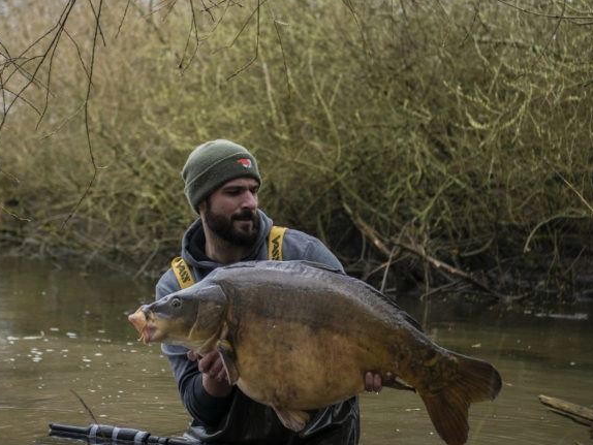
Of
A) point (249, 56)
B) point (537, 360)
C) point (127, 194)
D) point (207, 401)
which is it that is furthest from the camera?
point (127, 194)

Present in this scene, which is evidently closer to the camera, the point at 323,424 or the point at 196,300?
the point at 196,300

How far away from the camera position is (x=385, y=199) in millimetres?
12893

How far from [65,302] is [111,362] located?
13.9ft

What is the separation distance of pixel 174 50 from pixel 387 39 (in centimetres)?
368

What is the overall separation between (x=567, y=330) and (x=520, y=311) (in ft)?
4.41

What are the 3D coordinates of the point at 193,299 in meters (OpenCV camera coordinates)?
(-0.38, 0.28, 4.29)

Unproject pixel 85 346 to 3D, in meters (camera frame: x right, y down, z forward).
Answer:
(-1.75, 1.03, 9.68)

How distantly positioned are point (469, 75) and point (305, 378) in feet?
24.9

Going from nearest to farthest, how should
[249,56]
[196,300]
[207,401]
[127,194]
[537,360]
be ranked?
[196,300], [207,401], [537,360], [249,56], [127,194]

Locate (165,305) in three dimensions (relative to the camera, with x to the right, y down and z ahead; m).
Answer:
(-0.47, 0.30, 4.23)

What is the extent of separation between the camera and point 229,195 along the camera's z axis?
5.61 meters

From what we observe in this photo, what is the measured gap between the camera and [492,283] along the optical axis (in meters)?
13.6

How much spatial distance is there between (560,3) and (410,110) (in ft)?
11.7

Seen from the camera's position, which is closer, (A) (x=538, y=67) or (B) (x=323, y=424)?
(B) (x=323, y=424)

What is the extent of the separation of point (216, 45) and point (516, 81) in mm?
4655

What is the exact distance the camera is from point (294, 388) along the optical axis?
4329mm

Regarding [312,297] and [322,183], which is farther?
[322,183]

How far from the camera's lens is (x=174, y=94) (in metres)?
14.4

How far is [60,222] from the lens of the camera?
17.8 meters

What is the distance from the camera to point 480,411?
7.13 meters

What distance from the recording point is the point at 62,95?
1638 cm

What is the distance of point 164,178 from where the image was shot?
14456 mm
